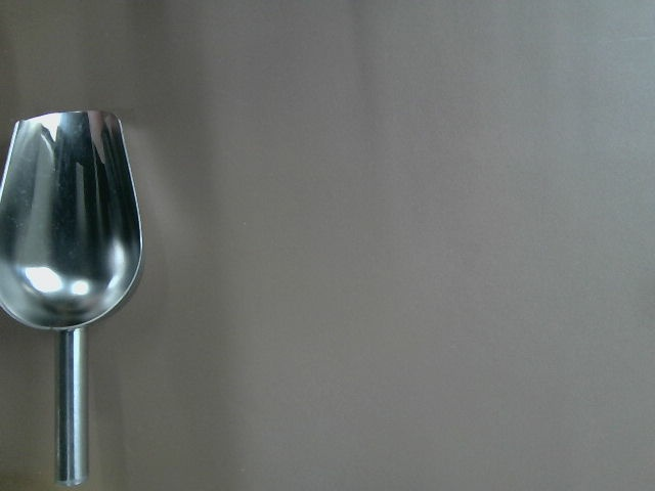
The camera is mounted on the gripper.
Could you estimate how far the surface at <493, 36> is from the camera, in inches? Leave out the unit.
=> 13.2
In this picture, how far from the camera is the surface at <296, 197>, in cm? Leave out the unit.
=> 33.9
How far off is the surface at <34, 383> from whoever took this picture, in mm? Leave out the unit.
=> 341
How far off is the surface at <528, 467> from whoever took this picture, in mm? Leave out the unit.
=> 354
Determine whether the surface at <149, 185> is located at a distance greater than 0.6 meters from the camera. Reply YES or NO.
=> NO
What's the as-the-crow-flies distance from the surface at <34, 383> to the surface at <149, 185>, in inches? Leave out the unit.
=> 6.5
